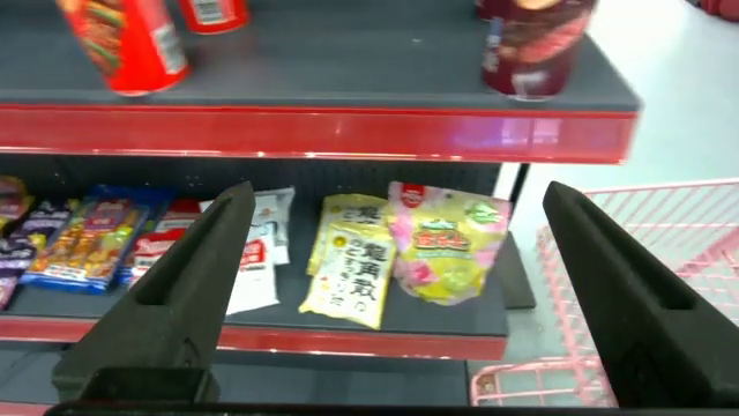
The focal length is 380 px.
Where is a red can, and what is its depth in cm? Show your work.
Location: (537, 29)
Opposite edges: (491, 26), (574, 56)
Size in the image = √((574 - 491)² + (56 - 26)²) = 88 px
Physical size ≈ 6.1 cm
Distance from the camera = focal length × physical size / size in the image = 380 × 6.1 / 88 = 26.3 cm
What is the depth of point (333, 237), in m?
0.702
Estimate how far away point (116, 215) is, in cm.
75.1
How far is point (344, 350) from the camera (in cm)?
62.8
